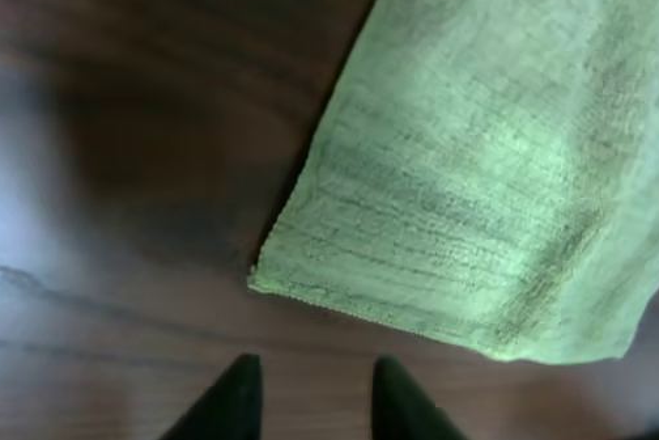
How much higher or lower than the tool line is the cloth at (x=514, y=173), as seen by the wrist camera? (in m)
0.010 m up
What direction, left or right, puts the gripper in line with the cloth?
right
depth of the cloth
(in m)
approximately 0.187 m
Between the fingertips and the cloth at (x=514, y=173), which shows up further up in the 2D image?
the cloth at (x=514, y=173)
